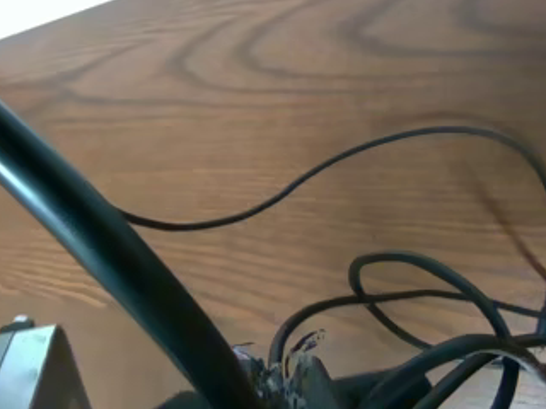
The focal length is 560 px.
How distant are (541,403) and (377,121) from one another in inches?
8.73

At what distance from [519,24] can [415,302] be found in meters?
0.203

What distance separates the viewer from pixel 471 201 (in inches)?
14.81

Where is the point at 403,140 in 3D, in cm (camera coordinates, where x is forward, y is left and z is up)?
(41.1, -9.7, 4.7)

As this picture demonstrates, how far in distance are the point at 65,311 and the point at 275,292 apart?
0.925 feet

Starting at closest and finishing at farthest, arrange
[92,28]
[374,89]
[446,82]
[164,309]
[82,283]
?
[164,309] → [446,82] → [374,89] → [82,283] → [92,28]

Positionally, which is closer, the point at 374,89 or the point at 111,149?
the point at 374,89

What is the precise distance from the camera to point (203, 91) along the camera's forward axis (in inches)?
21.09

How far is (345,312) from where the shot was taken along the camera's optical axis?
417 mm

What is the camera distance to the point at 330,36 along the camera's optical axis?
46.1 cm

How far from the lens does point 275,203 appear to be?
0.469 meters

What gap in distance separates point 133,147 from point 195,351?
21.16 inches

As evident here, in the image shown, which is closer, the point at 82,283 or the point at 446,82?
the point at 446,82

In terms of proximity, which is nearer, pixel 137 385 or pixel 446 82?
pixel 446 82

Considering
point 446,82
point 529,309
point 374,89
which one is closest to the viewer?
point 529,309

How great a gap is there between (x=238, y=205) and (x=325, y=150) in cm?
9.5

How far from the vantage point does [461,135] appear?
1.272 feet

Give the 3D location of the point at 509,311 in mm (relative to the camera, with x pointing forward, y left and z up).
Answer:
(352, -151, -68)

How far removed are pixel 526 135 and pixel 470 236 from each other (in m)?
0.075

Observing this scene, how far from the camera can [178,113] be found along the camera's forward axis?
1.811 feet

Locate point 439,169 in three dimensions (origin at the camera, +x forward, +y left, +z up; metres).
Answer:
(0.393, -0.118, 0.025)

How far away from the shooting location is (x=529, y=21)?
1.220 ft

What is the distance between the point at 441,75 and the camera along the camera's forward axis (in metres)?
0.402
